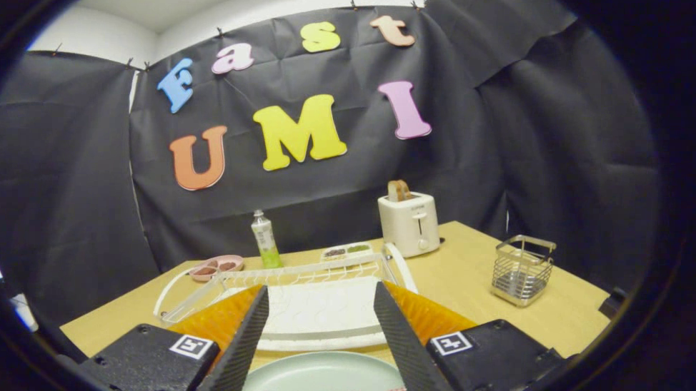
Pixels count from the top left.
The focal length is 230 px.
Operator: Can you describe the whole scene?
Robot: A fisheye view looks past a gripper's fingers at a light wooden table with a white dish rack, a bottle, a toaster, a wire basket and a pale green plate. Black cloth hangs behind the table, decorated with colourful letters that spell "Fast UMI".
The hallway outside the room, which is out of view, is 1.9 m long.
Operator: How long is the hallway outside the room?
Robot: 1.9 m
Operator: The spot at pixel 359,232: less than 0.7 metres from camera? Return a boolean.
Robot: false
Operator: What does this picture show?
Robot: A gripper's two fingers reach over a wooden table holding a white dish rack, a toaster and other kitchen items, in front of black curtains with colourful letters.
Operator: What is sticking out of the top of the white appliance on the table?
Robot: Bread is sticking out of the top of the toaster.
